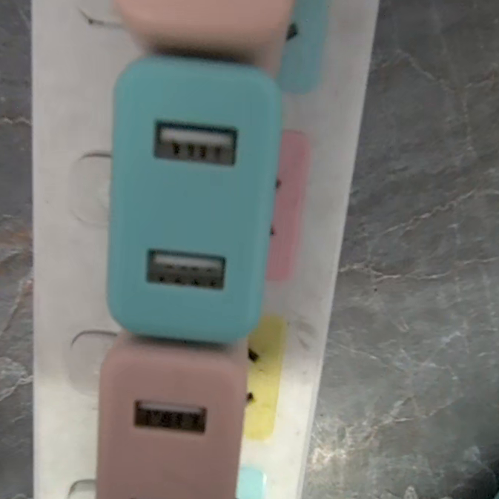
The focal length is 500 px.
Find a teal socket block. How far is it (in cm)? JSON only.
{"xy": [198, 113], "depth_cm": 8.3}
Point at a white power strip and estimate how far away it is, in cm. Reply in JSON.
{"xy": [79, 322], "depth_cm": 14.5}
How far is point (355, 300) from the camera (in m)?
0.160
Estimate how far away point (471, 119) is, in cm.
14.7
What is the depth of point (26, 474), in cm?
17.4
